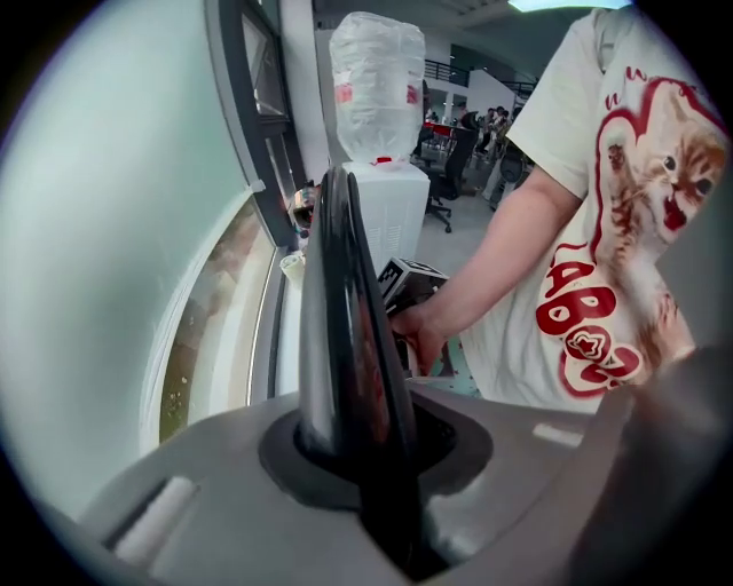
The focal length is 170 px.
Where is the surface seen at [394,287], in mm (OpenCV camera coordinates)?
(31, -8, 205)

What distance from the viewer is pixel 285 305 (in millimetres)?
747

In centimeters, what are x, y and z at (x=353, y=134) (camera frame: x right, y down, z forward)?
(-4.4, -46.0, 38.9)

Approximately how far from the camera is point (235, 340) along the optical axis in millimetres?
524

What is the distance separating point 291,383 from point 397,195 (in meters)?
0.748

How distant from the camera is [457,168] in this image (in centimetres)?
124.9

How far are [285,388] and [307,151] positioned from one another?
1.748 meters

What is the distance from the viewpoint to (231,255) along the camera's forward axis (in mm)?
563

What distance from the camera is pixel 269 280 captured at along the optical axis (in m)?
0.771

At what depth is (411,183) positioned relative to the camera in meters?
0.493

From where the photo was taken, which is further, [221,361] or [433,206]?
[433,206]

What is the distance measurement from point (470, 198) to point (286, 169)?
2.358 metres

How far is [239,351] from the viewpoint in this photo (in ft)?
1.737

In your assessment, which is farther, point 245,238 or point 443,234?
point 443,234

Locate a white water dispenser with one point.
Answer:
[384, 200]

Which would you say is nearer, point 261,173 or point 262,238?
point 261,173

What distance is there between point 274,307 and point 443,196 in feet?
5.538

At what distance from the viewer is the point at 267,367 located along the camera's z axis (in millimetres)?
538
